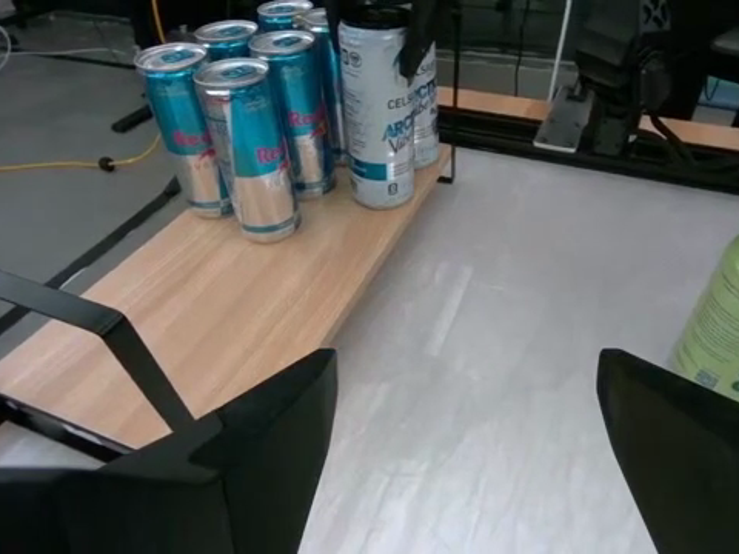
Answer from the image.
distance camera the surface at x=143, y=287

about 38.7 cm

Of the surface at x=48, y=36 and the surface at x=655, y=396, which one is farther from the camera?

the surface at x=48, y=36

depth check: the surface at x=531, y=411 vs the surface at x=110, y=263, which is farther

the surface at x=110, y=263

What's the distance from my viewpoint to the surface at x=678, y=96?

about 72.5 cm

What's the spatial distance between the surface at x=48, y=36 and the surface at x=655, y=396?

about 475.8 cm

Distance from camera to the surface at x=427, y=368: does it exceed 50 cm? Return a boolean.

false

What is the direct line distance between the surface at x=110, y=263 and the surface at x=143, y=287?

about 169.8 cm

